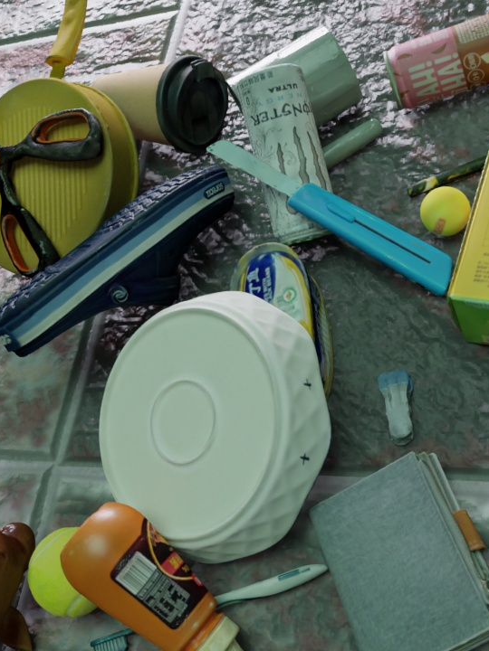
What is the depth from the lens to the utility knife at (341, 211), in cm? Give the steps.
Edge pixels: (215, 142), (450, 280)
Actual span across the line of sight: about 21.9 cm
Span in the image = sqrt((450 - 215)^2 + (280 - 142)^2) = 273 px
Focal length: about 830 px
Distance = focal length * actual span / span in the image = 830 * 21.9 / 273 = 66.6 cm
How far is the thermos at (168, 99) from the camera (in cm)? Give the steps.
Edge pixels: (92, 85), (228, 85)
Actual span across the line of sight: about 13.6 cm
Span in the image = 228 - 92 = 136 px
Distance = focal length * actual span / span in the image = 830 * 13.6 / 136 = 83.0 cm
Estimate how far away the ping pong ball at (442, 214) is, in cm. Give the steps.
Edge pixels: (445, 186), (445, 237)
Actual span across the line of sight: about 4.2 cm
Span in the image = 237 - 186 = 51 px
Distance = focal length * actual span / span in the image = 830 * 4.2 / 51 = 68.4 cm
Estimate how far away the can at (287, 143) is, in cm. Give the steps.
Edge pixels: (263, 67), (312, 239)
Actual span across the line of sight: about 15.2 cm
Span in the image = sqrt((312 - 263)^2 + (239 - 67)^2) = 179 px
Distance = focal length * actual span / span in the image = 830 * 15.2 / 179 = 70.5 cm
